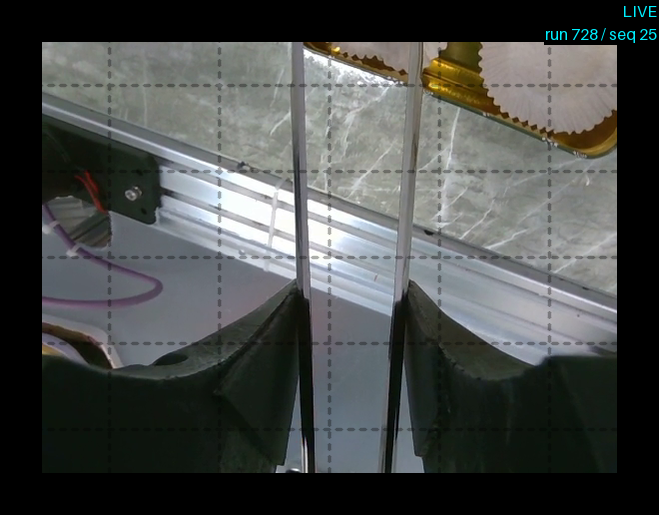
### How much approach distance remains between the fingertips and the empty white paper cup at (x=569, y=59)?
13.0 cm ahead.

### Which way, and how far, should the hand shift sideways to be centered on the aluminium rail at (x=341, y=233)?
For the aluminium rail at (x=341, y=233): 1.7 cm left.

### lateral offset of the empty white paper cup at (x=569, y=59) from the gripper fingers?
For the empty white paper cup at (x=569, y=59): 11.4 cm right.

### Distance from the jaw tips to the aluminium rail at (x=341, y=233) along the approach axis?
12.9 cm in the pointing direction.

